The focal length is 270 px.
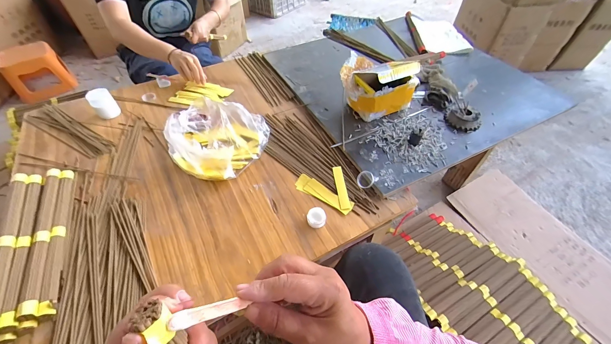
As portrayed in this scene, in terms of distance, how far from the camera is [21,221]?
492mm

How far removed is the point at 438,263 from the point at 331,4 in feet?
7.805

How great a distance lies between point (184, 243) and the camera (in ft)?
1.686

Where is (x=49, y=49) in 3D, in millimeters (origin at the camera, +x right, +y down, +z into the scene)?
(-1408, -672, 1475)

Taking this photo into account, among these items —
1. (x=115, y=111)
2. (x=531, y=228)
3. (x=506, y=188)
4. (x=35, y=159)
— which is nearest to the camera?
(x=35, y=159)

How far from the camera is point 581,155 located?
1230mm

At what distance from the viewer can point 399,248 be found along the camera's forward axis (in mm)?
906

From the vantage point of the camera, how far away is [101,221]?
0.527m

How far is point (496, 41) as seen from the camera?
151.5 centimetres

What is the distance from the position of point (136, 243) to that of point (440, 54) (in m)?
1.041

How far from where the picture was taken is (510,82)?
82.7cm

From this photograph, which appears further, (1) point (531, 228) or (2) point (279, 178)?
(1) point (531, 228)

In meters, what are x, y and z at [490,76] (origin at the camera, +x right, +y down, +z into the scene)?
(0.588, -0.303, 0.851)

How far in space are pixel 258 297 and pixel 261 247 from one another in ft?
1.009

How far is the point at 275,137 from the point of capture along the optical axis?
0.691 meters

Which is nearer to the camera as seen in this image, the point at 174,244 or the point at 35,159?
the point at 174,244

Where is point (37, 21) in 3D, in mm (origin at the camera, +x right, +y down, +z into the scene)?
(-1623, -913, 1623)

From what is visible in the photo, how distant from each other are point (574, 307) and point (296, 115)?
1022 mm

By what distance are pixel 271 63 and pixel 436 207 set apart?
2.663 ft

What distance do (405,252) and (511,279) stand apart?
28.0 centimetres

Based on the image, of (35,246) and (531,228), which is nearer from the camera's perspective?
(35,246)

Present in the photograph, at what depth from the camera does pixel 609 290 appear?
0.849 metres

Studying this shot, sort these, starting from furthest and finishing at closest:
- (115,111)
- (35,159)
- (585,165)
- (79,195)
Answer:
(585,165) > (115,111) > (35,159) > (79,195)
